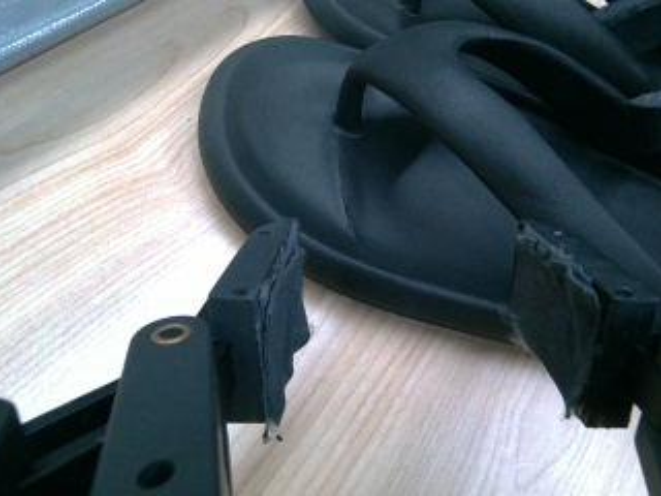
**Give me the depth of point column 608, row 288.**
Around 0.070 m

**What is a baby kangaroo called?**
A joey

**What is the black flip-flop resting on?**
The black flip-flop is resting on a pale surface with a wood grain.

**Find the distance between the thong strap @ column 505, row 125 and the camera.**
Around 0.142 m

**Could you check if point column 647, row 358 is closer to the camera than 0.031 m? (Y/N)**
N

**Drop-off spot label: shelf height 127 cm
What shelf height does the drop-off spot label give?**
The label gives a shelf height of 127 cm.

**Find the distance between point column 166, row 377 and the camera.**
Around 0.064 m

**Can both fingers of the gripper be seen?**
Yes, both gripper fingers are in view.

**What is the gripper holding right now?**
Nothing, it's open and empty.

